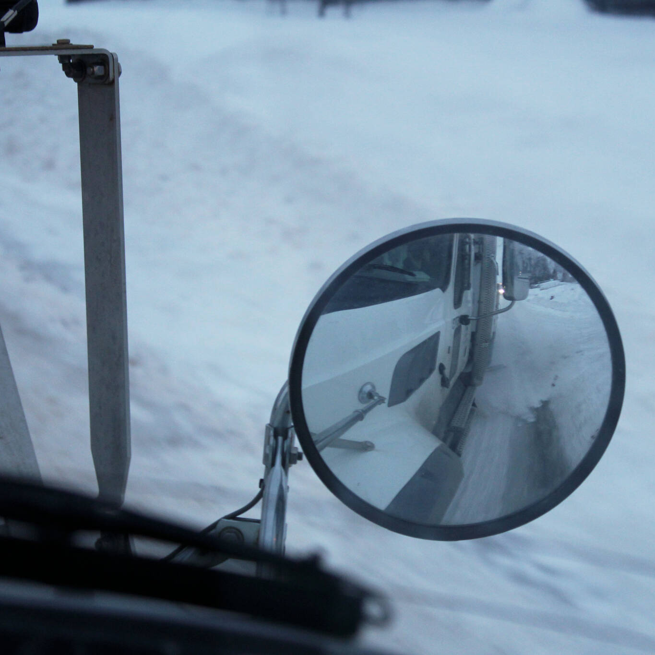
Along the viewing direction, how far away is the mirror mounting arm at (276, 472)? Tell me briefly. Somewhere near 31.6 in.
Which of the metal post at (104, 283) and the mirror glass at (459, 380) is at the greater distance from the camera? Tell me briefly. The metal post.
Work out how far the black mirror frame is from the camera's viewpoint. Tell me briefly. Looks like 31.4 in.
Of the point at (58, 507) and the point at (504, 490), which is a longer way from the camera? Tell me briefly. The point at (504, 490) is the farther one.
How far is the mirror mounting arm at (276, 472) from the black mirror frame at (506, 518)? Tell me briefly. Around 5.7 in.
